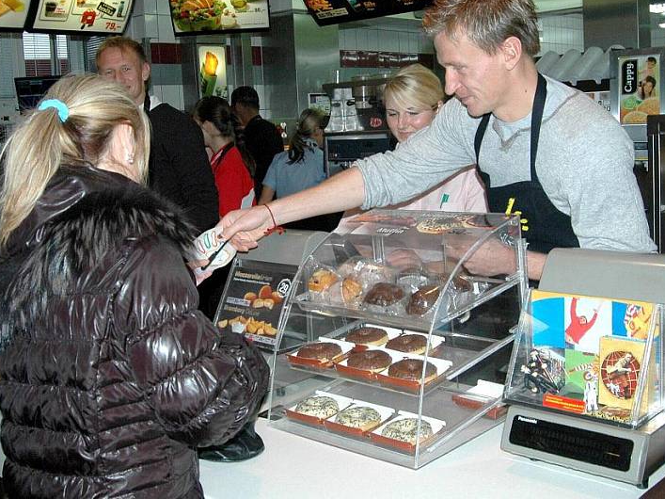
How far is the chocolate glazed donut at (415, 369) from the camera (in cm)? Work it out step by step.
Endpoints: (388, 367), (437, 371)
Actual size ≈ 11.9 cm
Size in the image = √((437 − 388)² + (371 − 367)²) = 49 px
Focal length ≈ 770 px
Depth = focal length × actual size ÷ size in the image = 770 × 11.9 ÷ 49 = 187.0 cm
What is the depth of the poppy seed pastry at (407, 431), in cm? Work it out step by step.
Endpoints: (383, 427), (433, 434)
Actual size ≈ 11.9 cm
Size in the image = √((433 − 383)² + (434 − 427)²) = 50 px
Depth = focal length × actual size ÷ size in the image = 770 × 11.9 ÷ 50 = 183.3 cm
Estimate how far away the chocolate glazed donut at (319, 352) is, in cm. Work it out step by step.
Endpoints: (298, 350), (343, 352)
Actual size ≈ 12.1 cm
Size in the image = √((343 − 298)² + (352 − 350)²) = 45 px
Depth = focal length × actual size ÷ size in the image = 770 × 12.1 ÷ 45 = 207.0 cm
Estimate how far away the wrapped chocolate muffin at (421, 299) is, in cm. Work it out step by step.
Endpoints: (437, 285), (408, 313)
Actual size ≈ 10.1 cm
Size in the image = √((437 − 408)² + (313 − 285)²) = 40 px
Depth = focal length × actual size ÷ size in the image = 770 × 10.1 ÷ 40 = 194.4 cm
